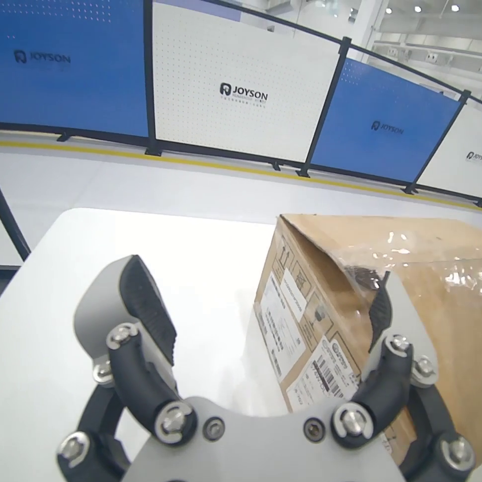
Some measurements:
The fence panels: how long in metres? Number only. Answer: 1.46
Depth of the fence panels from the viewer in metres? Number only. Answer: 1.87
